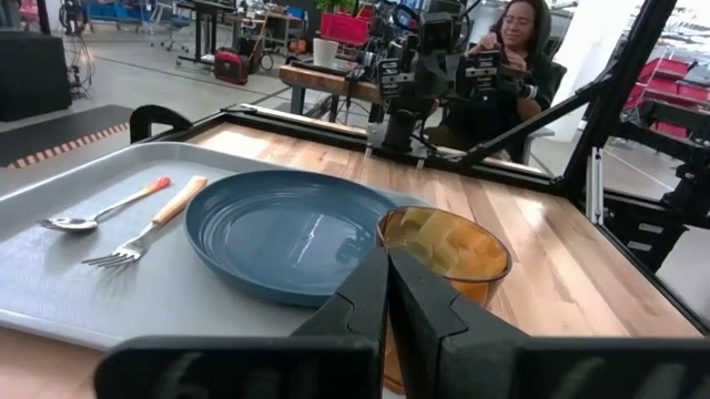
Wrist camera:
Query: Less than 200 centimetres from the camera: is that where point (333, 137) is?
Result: Yes.
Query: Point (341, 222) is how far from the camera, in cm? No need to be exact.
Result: 47
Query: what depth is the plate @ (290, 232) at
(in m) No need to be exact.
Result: 0.43
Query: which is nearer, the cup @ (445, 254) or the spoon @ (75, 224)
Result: cup
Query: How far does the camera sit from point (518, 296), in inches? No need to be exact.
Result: 16
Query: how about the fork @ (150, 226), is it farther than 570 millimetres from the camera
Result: No.
